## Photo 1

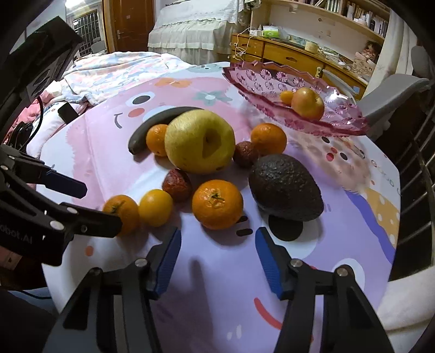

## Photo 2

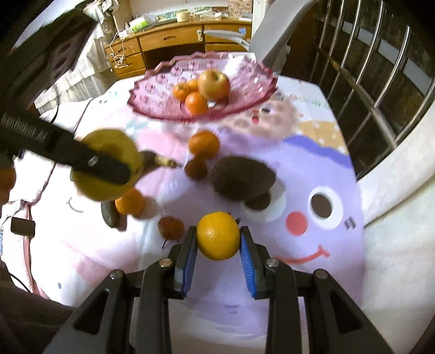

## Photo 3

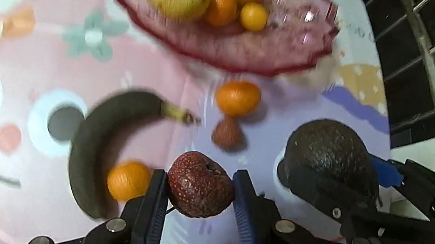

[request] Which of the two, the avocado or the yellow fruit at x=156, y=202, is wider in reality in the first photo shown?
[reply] the avocado
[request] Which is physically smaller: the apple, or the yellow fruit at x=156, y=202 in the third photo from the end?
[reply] the yellow fruit
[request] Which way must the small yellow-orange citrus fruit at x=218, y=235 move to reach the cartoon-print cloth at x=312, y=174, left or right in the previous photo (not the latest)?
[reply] right
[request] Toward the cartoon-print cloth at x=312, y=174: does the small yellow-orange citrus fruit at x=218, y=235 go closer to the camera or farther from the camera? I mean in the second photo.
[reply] farther
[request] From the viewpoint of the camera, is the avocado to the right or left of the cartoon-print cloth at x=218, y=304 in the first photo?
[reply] right
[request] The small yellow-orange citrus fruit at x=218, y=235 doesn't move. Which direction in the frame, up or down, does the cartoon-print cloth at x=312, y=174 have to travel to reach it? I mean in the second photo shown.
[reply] down
